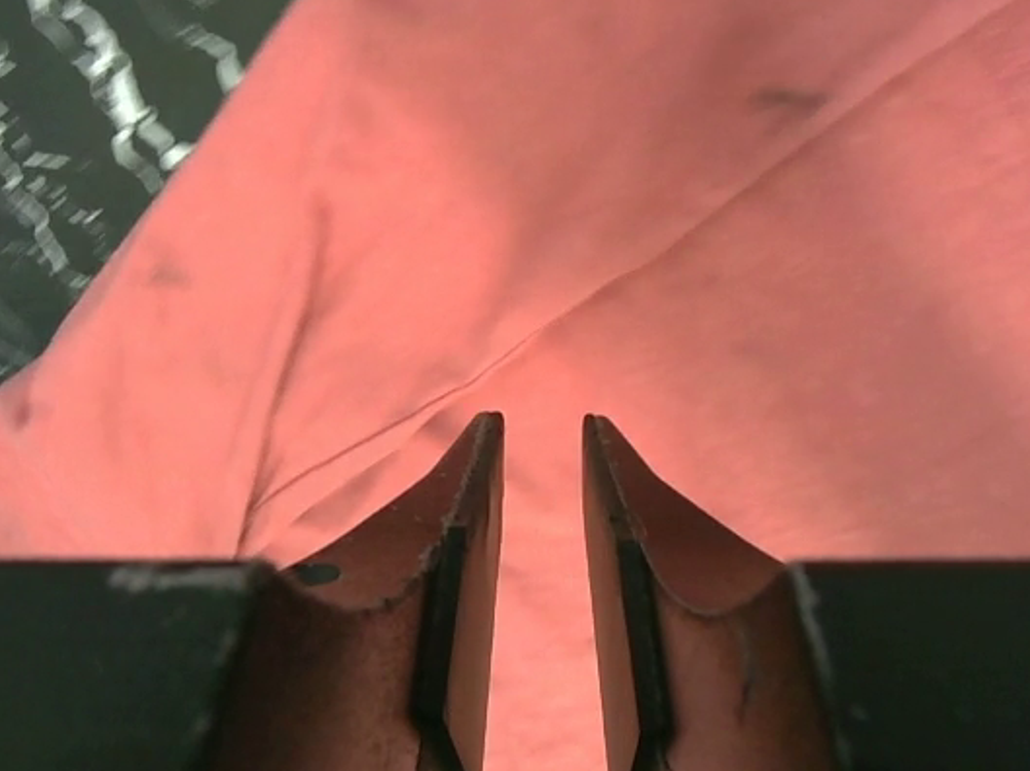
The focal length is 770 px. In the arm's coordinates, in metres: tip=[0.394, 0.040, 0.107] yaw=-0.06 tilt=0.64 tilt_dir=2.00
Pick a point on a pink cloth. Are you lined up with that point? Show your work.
Pink cloth: at (756, 160)
Spot straight below the gripper: (641, 308)
Error right in the picture: about 0.030 m
Error up in the picture: about 0.045 m
Picture right, in the arm's axes = (cos(yaw), sin(yaw)) = (cos(-0.06), sin(-0.06)) = (0.998, -0.060)
Picture up, in the arm's axes = (-sin(yaw), cos(yaw)) = (0.060, 0.998)
Move = error right * picture right + error up * picture up = 0.030 * (0.998, -0.060) + 0.045 * (0.060, 0.998) = (0.033, 0.043) m
Target = tip + move = (0.394, 0.040) + (0.033, 0.043) = (0.427, 0.083) m
Length of the move = sqrt(0.033^2 + 0.043^2) = 0.054 m
Lined up (within 0.02 m)? 0.054 >= 0.02, so no
